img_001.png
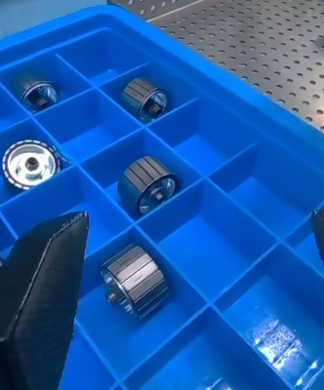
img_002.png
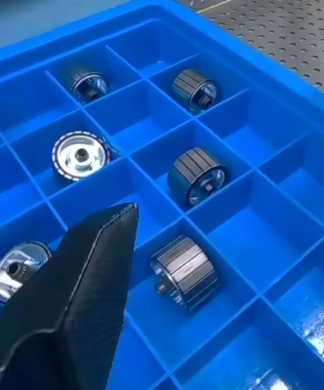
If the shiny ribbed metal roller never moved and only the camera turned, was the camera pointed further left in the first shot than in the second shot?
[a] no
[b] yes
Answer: a
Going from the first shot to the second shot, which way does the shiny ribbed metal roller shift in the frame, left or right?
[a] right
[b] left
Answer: a
